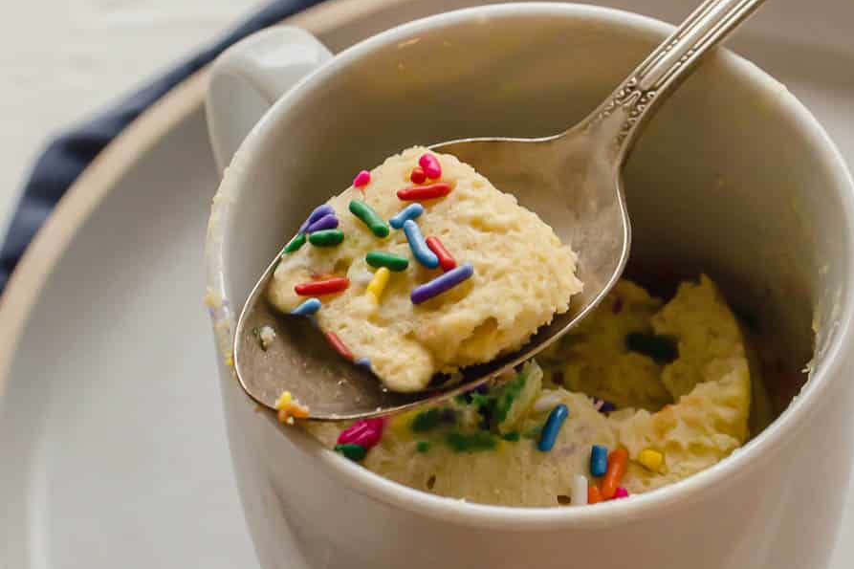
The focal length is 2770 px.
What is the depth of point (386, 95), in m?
0.393
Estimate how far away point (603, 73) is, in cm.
39.7
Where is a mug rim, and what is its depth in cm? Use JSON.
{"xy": [689, 485], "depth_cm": 33.9}
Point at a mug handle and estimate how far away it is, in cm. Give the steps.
Position in the image: (255, 82)
Edges: (208, 136), (302, 27)
Size in the image = sqrt((302 - 208)^2 + (136 - 27)^2) = 144 px
Physical size ≈ 2.1 cm
Depth = focal length * physical size / size in the image = 2770 * 2.1 / 144 = 40.4 cm
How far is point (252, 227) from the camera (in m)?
0.376
